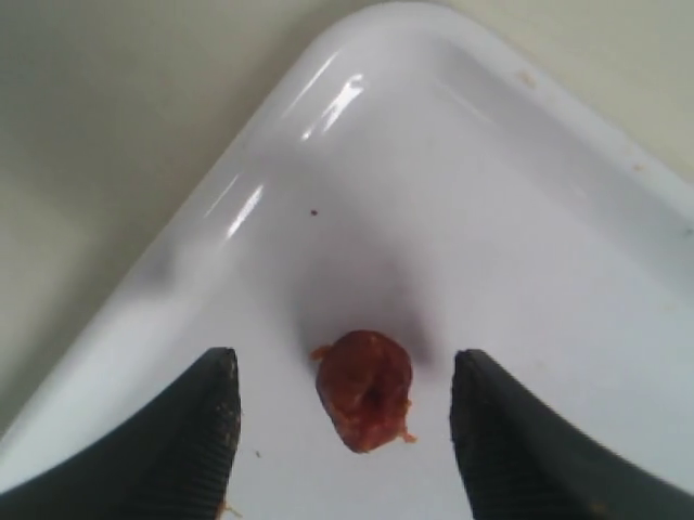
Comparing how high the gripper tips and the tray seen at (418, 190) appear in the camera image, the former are lower.
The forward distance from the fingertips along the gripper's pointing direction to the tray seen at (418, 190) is 0.036 m.
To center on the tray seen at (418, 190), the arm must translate right.
